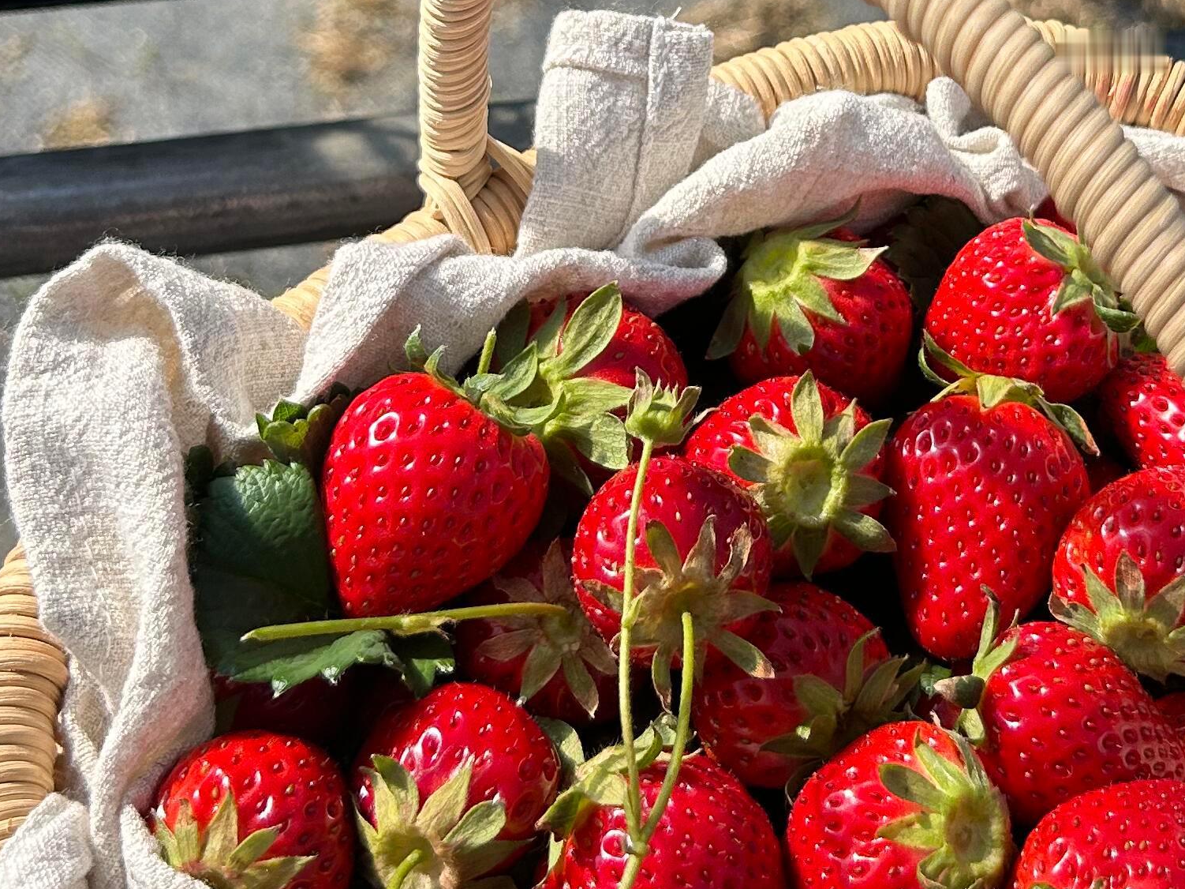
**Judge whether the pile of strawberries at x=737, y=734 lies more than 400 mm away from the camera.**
yes

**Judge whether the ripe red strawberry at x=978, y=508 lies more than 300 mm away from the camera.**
yes

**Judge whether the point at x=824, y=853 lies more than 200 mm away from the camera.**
yes

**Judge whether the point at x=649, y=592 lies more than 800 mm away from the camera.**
no

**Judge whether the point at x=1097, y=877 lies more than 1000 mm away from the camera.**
no

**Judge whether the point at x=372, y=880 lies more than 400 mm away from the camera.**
yes

